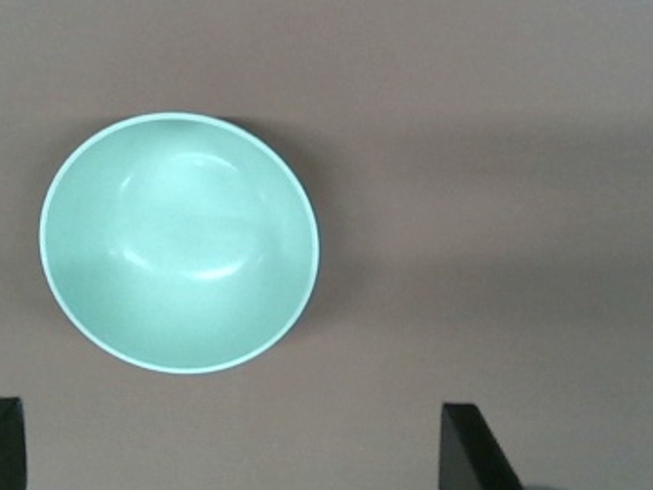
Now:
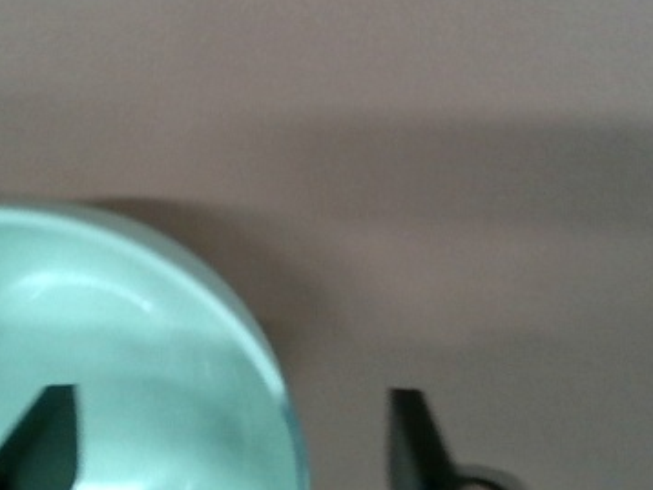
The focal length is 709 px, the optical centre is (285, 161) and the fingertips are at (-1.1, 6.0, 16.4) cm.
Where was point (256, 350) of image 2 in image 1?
[300, 190]
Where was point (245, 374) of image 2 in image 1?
[292, 202]
